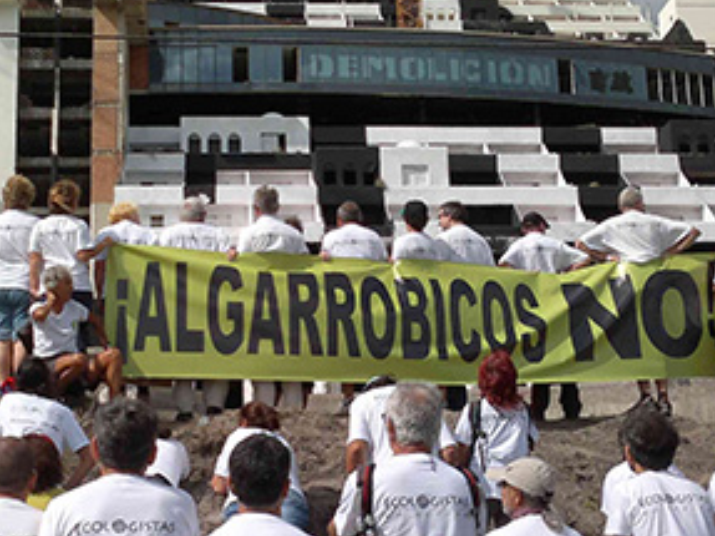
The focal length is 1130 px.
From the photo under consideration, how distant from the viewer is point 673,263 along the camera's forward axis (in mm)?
11858

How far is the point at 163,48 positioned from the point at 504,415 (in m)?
51.6

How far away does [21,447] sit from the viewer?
5029 mm

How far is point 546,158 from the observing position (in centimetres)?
5356

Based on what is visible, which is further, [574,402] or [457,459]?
[574,402]

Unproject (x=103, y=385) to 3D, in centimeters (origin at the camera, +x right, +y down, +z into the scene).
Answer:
(-228, 105, 997)

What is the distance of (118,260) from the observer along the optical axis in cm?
1031

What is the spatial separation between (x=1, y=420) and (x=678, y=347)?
24.1 feet

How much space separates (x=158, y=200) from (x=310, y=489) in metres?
37.7

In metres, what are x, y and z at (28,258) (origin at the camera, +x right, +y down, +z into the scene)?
(-2.94, -0.09, 9.90)

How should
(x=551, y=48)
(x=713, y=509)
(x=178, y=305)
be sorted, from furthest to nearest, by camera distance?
(x=551, y=48)
(x=178, y=305)
(x=713, y=509)

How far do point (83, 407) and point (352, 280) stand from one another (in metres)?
2.78

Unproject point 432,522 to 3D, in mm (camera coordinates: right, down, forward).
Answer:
(345, 1184, 5267)

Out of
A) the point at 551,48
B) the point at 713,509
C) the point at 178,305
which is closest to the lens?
the point at 713,509

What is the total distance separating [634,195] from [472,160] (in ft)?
139

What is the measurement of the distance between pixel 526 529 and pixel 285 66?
53230mm

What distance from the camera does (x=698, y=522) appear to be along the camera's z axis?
6183mm

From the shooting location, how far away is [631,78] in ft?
205

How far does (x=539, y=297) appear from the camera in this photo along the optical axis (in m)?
11.3

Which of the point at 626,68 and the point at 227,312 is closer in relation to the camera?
the point at 227,312

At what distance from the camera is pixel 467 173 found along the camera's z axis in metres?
53.0

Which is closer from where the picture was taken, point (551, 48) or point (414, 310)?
point (414, 310)

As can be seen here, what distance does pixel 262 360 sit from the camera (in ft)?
34.3
